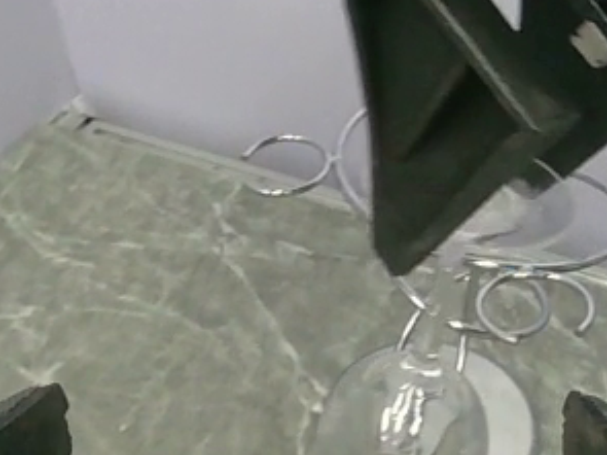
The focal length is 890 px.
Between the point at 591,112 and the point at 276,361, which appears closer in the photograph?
the point at 591,112

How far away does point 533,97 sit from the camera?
20.2 centimetres

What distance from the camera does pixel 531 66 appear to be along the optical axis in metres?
0.21

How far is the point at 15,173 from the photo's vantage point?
2.679 feet

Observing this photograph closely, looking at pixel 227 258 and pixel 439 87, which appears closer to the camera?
pixel 439 87

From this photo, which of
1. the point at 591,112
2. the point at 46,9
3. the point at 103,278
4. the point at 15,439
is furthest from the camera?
the point at 46,9

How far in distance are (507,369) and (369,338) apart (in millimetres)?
104

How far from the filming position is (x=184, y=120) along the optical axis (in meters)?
0.87

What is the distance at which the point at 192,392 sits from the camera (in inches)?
24.77

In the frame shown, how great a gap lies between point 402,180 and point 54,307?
0.50 metres

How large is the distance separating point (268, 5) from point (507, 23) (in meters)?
0.56

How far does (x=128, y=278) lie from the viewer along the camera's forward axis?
71.5cm

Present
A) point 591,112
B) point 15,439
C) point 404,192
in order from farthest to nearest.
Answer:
point 591,112 → point 404,192 → point 15,439

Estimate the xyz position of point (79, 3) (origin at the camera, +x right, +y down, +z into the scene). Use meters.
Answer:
(-0.203, -0.202, 0.838)

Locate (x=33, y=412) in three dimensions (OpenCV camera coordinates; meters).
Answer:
(-0.040, 0.028, 0.134)

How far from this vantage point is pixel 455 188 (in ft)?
0.77

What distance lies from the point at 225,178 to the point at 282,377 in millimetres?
231

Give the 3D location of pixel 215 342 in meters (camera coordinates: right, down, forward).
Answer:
(-0.065, 0.086, 0.661)

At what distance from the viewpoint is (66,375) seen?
2.114 feet

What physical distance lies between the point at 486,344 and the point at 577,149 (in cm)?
38.4

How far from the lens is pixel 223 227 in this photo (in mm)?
755

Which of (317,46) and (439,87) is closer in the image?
(439,87)

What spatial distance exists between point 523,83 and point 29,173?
68.1cm
